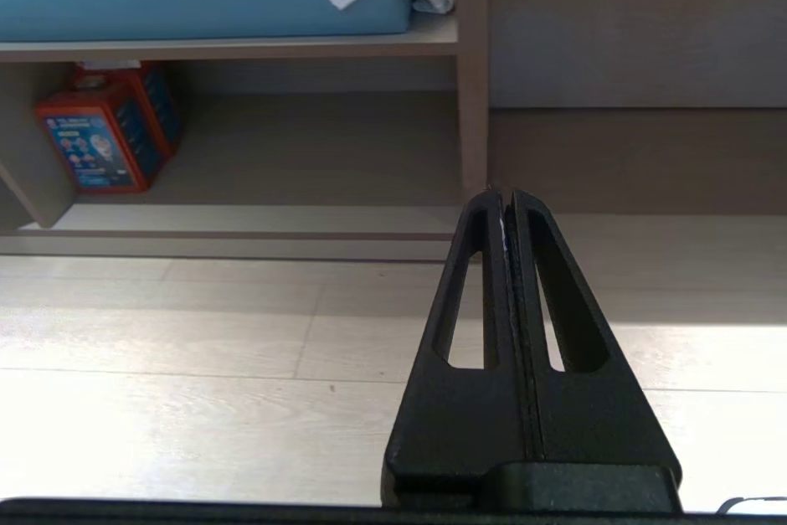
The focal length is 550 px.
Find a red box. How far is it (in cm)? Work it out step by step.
Position in the image: (91, 117)
Endpoints: (63, 162), (144, 116)
Apparent span = √((144 − 63)² + (162 − 116)²) = 93 px
Actual span ≈ 16.9 cm
Depth = focal length × actual span / apparent span = 550 × 16.9 / 93 = 99.9 cm
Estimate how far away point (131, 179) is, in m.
1.05
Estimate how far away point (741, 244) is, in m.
1.02
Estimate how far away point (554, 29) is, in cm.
122.6
